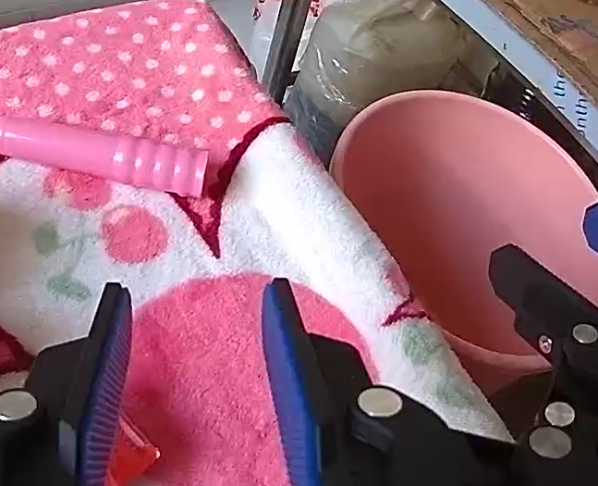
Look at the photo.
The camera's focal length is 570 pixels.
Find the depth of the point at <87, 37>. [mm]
300 mm
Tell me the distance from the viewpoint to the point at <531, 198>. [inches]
17.8 in
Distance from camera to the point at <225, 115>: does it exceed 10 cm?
yes
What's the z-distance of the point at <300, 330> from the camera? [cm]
10.7 cm
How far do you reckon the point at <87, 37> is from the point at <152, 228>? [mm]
133 mm
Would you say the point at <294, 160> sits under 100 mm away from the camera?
no
